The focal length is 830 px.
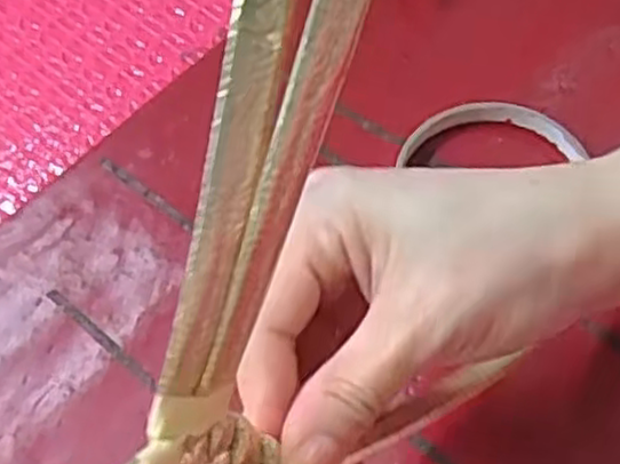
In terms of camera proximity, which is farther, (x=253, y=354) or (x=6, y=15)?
(x=6, y=15)

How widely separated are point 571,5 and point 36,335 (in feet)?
0.89

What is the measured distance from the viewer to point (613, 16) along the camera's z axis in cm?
37.4

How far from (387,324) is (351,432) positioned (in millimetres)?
27

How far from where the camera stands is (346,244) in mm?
202

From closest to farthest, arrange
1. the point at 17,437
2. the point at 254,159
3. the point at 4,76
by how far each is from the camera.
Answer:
the point at 254,159, the point at 17,437, the point at 4,76

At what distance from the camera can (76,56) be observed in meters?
0.41

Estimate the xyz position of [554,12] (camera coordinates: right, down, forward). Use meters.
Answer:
(0.112, -0.101, 0.378)

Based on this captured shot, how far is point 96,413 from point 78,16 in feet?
0.71

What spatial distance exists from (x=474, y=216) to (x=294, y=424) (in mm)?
65

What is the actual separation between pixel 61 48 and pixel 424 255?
0.28m

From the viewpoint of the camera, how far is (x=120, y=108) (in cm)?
39.3

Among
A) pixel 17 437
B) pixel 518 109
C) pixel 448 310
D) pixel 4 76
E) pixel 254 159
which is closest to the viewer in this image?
pixel 254 159

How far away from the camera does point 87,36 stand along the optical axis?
415 millimetres

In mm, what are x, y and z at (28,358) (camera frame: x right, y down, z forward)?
(-105, 47, 312)

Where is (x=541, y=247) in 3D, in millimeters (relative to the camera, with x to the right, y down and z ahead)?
(55, 4, 195)

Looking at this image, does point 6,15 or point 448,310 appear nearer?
point 448,310

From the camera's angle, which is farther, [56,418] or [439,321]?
[56,418]

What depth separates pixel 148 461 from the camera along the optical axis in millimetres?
155

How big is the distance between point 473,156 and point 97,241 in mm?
159

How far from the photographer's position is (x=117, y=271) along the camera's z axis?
1.073 ft

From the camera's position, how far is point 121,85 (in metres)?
0.40

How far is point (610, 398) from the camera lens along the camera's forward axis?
0.954ft
